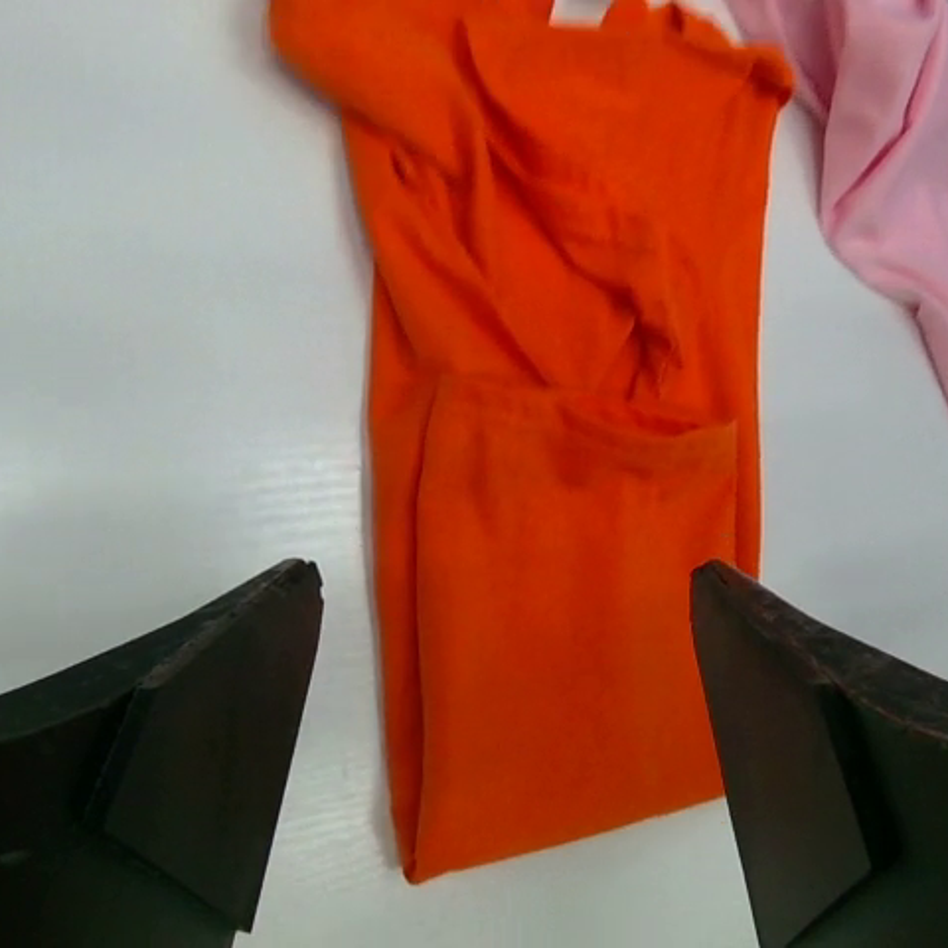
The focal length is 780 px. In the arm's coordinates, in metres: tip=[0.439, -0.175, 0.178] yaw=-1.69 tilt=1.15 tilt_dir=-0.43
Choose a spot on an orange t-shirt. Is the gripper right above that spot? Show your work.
Orange t-shirt: pixel (561, 494)
Spot straight below the gripper: (279, 589)
Error right in the image ≈ 0.116 m
Error up in the image ≈ 0.041 m
Image right, in the arm's axes = (cos(yaw), sin(yaw)) = (cos(-1.69), sin(-1.69)) = (-0.119, -0.993)
Image up, in the arm's axes = (-sin(yaw), cos(yaw)) = (0.993, -0.119)
Move = error right × image right + error up × image up = 0.116 × (-0.119, -0.993) + 0.041 × (0.993, -0.119) = (0.027, -0.120) m
New position = tip + move = (0.439, -0.175) + (0.027, -0.120) = (0.466, -0.295) m
Length of the move = √(0.027² + (-0.120)²) = 0.123 m
Lined up (within 0.02 m)? 0.123 ≥ 0.02, so no
